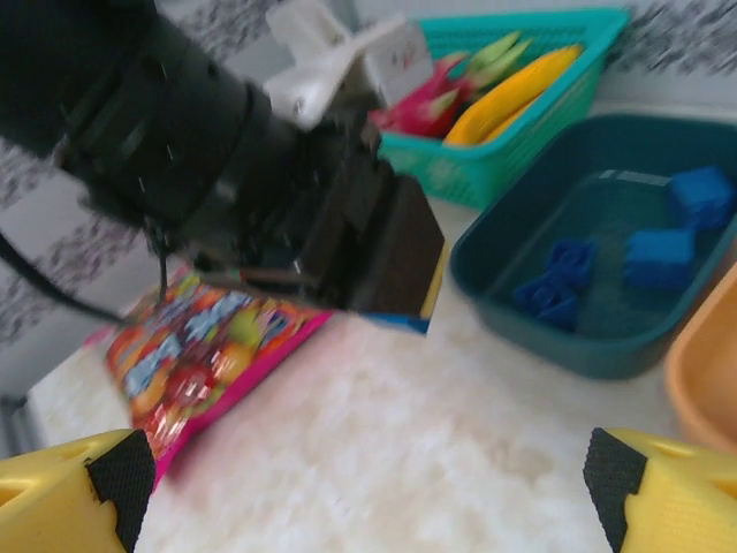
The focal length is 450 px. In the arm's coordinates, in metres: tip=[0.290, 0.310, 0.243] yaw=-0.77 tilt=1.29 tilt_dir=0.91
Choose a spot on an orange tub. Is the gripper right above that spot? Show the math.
Orange tub: at (703, 356)
Where the gripper would land: below the picture
Error right in the picture: about 0.147 m
Error up in the picture: about 0.127 m
Picture right, in the arm's axes = (cos(yaw), sin(yaw)) = (cos(-0.77), sin(-0.77)) = (0.718, -0.696)
Picture up, in the arm's axes = (-sin(yaw), cos(yaw)) = (0.696, 0.718)
Move = error right * picture right + error up * picture up = 0.147 * (0.718, -0.696) + 0.127 * (0.696, 0.718) = (0.194, -0.011) m
New position = tip + move = (0.290, 0.310) + (0.194, -0.011) = (0.484, 0.299) m
Length of the move = sqrt(0.194^2 + (-0.011)^2) = 0.194 m
Lined up (within 0.02 m)? 0.194 >= 0.02, so no
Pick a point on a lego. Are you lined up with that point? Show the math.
Lego: at (659, 258)
Where the gripper would land: below the picture
Error right in the picture: about 0.155 m
Error up in the picture: about 0.206 m
Picture right, in the arm's axes = (cos(yaw), sin(yaw)) = (cos(-0.77), sin(-0.77)) = (0.718, -0.696)
Picture up, in the arm's axes = (-sin(yaw), cos(yaw)) = (0.696, 0.718)
Move = error right * picture right + error up * picture up = 0.155 * (0.718, -0.696) + 0.206 * (0.696, 0.718) = (0.255, 0.040) m
New position = tip + move = (0.290, 0.310) + (0.255, 0.040) = (0.545, 0.350) m
Length of the move = sqrt(0.255^2 + 0.040^2) = 0.258 m
Lined up (within 0.02 m)? 0.258 >= 0.02, so no
